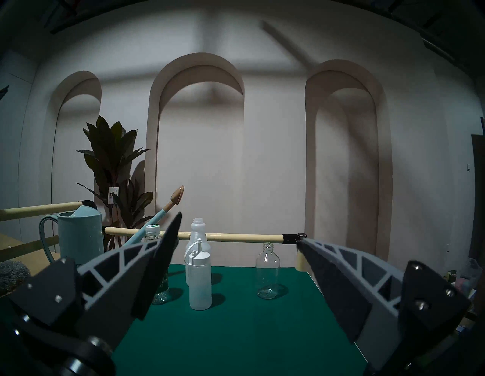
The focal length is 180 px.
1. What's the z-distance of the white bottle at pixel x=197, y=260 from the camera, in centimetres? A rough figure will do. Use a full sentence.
Looking through the camera, the white bottle at pixel x=197, y=260 is about 39 cm away.
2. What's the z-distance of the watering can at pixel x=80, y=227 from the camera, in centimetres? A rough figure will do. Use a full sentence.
Looking through the camera, the watering can at pixel x=80, y=227 is about 38 cm away.
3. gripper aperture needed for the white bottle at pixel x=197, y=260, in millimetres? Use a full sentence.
The width of the white bottle at pixel x=197, y=260 is 49 mm.
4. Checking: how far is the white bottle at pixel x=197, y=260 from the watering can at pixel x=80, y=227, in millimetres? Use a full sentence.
The straight-line distance between the white bottle at pixel x=197, y=260 and the watering can at pixel x=80, y=227 is 289 mm.
